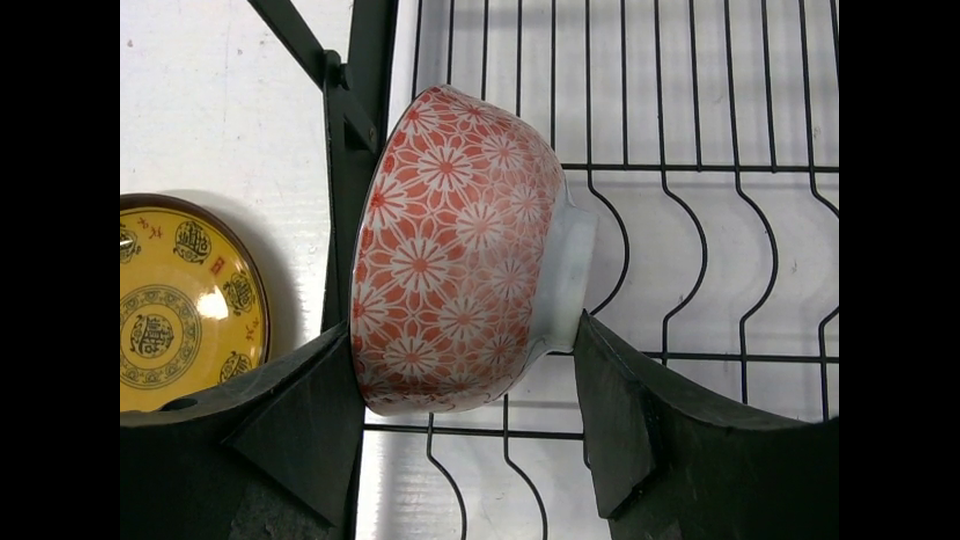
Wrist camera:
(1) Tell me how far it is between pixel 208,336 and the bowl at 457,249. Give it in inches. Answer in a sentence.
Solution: In the real scene, pixel 208,336 and the bowl at 457,249 are separated by 7.6 inches, point to point.
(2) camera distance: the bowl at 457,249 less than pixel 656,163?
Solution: Yep
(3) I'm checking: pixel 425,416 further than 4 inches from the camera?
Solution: Yep
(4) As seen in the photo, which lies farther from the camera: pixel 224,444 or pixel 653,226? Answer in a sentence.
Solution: Of pixel 224,444 and pixel 653,226, the one sitting further away is pixel 653,226.
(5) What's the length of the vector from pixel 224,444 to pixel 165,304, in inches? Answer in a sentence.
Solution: In the real scene, pixel 224,444 and pixel 165,304 are separated by 8.8 inches, point to point.
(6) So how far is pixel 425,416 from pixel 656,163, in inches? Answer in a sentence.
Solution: Pixel 656,163 lies at a distance from pixel 425,416 of about 7.0 inches.
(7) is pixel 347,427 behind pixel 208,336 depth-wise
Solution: Nope
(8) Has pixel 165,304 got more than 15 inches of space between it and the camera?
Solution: Nope
